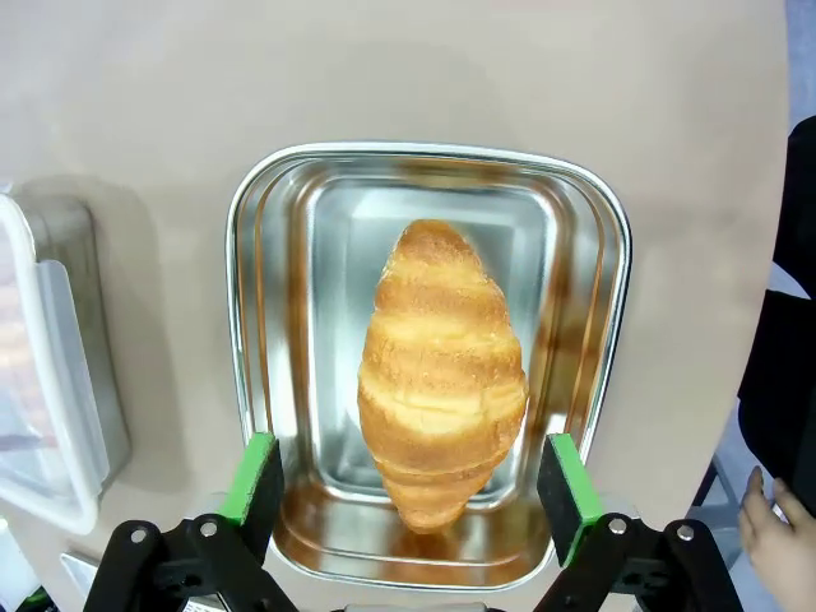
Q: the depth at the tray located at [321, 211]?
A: Along the camera's viewing axis, the tray located at [321, 211] is 18.5 centimeters out.
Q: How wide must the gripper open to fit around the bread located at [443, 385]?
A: The estimated width of the bread located at [443, 385] is 6.3 centimeters.
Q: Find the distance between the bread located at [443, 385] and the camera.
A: The depth of the bread located at [443, 385] is 15.8 centimeters.
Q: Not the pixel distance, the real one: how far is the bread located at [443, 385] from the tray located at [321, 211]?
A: The distance separating the bread located at [443, 385] and the tray located at [321, 211] is roughly 8.7 centimeters.
